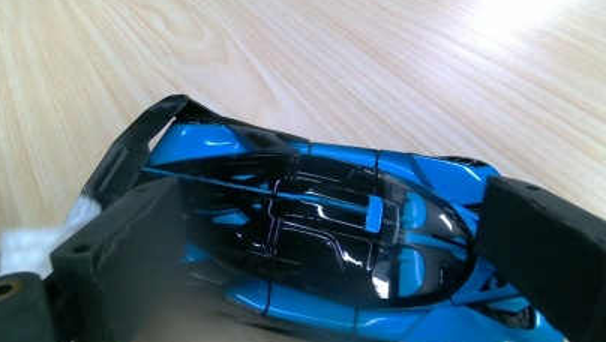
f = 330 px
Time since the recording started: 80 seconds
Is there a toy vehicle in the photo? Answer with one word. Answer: Yes
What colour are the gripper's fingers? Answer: Black or dark grey
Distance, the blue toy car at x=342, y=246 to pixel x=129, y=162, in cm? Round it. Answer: 7 cm.
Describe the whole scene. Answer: A shiny blue and black toy sports car with a rear wing sits on a light wood-grain surface. Two dark gripper fingers reach in from the lower left and the right. Something white and blurry shows at the left edge.
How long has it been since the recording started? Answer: 80 seconds
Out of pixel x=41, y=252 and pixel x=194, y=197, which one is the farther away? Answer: Pixel x=41, y=252.
